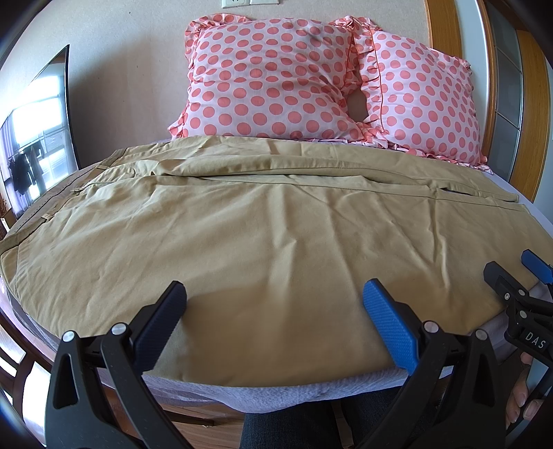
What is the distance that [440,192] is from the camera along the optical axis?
21.9 centimetres

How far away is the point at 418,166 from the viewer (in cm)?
28.3

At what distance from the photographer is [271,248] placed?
0.143 m

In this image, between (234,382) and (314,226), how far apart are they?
123 mm

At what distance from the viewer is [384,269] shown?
124mm

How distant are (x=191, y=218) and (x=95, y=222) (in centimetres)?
11.5

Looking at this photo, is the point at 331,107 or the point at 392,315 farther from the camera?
the point at 331,107

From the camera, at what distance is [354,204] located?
0.193 metres

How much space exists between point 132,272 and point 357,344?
0.471ft

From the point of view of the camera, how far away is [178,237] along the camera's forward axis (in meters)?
0.151

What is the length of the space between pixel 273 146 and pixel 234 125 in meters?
0.107

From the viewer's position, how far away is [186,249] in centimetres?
14.0

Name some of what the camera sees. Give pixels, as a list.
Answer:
- dark screen (38, 138)

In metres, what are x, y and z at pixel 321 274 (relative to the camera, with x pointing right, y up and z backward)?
(0.027, -0.029, -0.123)

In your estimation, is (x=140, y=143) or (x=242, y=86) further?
(x=140, y=143)

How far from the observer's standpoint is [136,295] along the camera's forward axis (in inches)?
4.14

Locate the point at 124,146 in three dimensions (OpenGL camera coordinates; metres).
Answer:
(-0.560, 0.296, -0.602)

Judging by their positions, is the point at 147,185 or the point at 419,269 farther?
the point at 147,185
